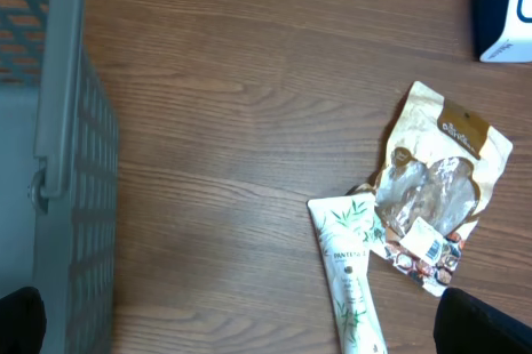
TCP to the tube along tool axis: 292 millimeters.
jaw tip to the white barcode label at (423,240) distance: 408 millimeters.
the tube offset from gripper (L/R): Right: 133 millimeters.
